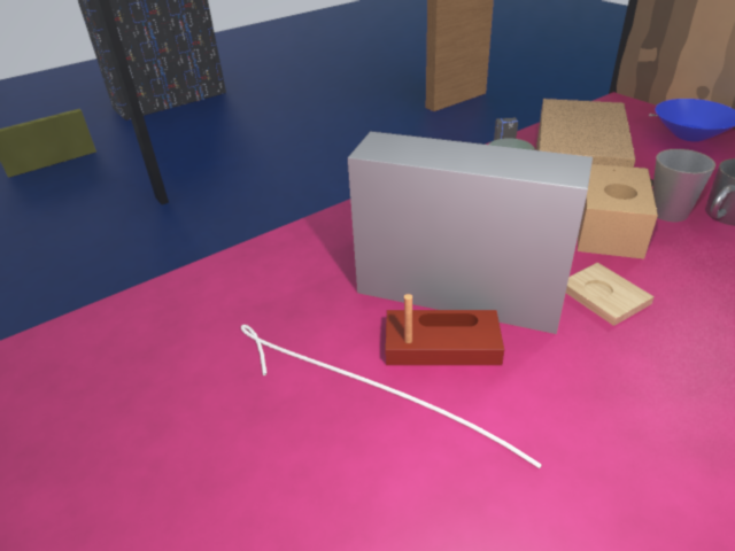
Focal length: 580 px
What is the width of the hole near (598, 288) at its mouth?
3 cm
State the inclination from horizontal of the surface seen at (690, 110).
45°
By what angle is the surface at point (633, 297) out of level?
0°
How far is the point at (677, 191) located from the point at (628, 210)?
12 cm
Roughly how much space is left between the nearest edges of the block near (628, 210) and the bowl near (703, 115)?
24 cm
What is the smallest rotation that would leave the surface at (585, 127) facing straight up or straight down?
0°
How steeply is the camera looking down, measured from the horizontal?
38°
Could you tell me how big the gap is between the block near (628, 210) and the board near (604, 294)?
4 cm
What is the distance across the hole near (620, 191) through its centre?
4 cm
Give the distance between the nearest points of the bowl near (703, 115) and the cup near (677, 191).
19 cm
